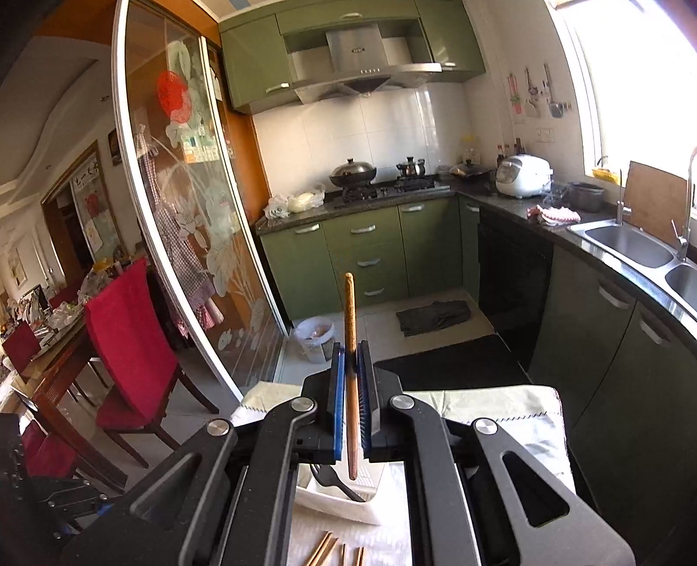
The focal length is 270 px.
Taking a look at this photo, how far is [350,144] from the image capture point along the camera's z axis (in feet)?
6.067

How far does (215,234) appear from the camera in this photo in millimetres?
1133

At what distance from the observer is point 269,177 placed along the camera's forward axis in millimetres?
1948

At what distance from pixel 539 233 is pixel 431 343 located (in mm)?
940

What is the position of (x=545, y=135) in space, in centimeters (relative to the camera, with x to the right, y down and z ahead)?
(117.1, -89.2, 105.4)

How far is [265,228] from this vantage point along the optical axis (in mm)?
1586

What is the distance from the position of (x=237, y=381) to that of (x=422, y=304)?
1367 mm

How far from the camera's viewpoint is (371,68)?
1226mm

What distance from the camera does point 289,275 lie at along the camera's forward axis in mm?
1757

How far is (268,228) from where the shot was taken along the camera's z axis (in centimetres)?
159.0

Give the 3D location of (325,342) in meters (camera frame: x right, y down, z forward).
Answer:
(-0.118, 0.316, 1.524)

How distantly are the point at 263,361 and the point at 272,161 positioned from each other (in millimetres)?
1490

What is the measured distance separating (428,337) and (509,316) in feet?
1.794

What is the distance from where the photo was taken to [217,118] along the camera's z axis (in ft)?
3.862

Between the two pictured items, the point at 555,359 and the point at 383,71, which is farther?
the point at 383,71

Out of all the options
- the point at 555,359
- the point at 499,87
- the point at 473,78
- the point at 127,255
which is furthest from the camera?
the point at 127,255

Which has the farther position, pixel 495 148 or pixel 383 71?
pixel 495 148
